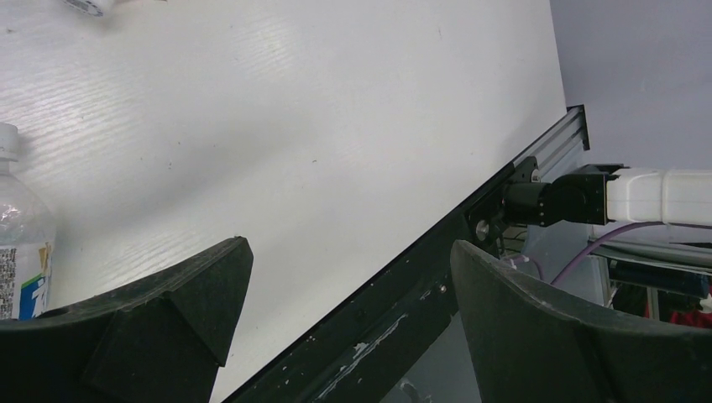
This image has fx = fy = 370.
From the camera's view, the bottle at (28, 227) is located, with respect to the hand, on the left.
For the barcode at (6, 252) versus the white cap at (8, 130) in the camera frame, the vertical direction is down.
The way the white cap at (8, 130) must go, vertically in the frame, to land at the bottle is down.
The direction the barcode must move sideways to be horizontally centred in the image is right.
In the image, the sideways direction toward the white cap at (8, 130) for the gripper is left.
